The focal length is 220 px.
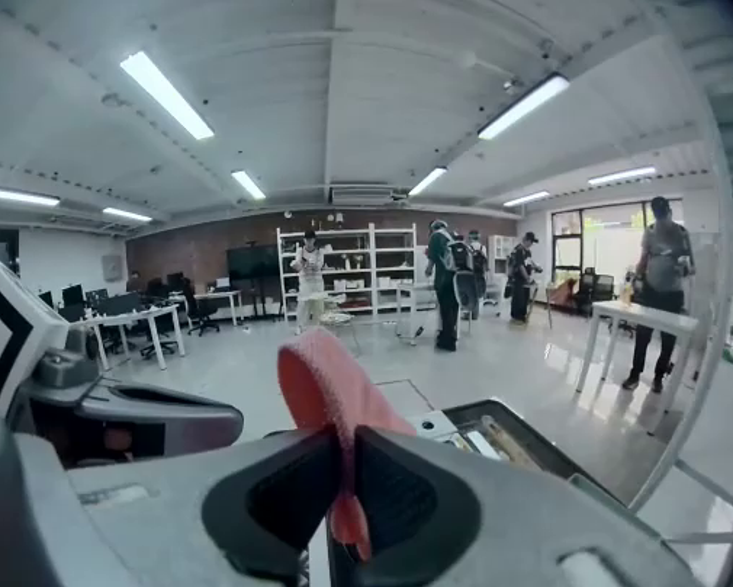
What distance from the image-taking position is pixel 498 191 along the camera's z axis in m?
4.345

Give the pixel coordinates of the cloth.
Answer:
(325,384)

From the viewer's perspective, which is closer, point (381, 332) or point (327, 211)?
point (381, 332)

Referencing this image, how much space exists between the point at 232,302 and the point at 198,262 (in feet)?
4.506

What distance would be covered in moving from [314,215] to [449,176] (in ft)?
9.716

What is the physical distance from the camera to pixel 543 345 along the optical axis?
247.7 cm

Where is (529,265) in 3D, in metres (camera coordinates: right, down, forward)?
(2.877, -0.553, 3.454)

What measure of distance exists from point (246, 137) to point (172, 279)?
145.85 inches

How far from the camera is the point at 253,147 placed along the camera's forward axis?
2592mm

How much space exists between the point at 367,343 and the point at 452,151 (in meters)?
3.195

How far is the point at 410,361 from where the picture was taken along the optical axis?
2331 mm

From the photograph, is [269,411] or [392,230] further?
[392,230]

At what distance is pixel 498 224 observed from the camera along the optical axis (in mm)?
5157

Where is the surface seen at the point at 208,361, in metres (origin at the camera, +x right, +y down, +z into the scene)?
(-2.077, 0.854, 2.365)

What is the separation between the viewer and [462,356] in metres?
2.342

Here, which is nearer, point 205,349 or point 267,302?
point 205,349

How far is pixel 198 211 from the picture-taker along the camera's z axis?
13.809ft

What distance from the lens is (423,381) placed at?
187.9cm
